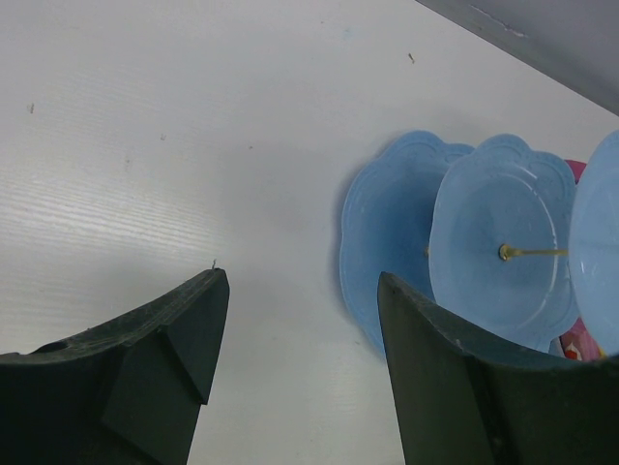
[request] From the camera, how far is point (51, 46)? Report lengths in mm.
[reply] about 281 millimeters
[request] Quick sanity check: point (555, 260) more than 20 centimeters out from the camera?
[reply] yes
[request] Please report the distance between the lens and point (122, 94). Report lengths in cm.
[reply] about 30.1 centimeters
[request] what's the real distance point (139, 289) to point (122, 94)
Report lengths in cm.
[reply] about 15.7 centimeters
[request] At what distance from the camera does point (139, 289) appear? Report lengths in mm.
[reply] about 303 millimeters
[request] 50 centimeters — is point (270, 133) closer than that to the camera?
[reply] yes
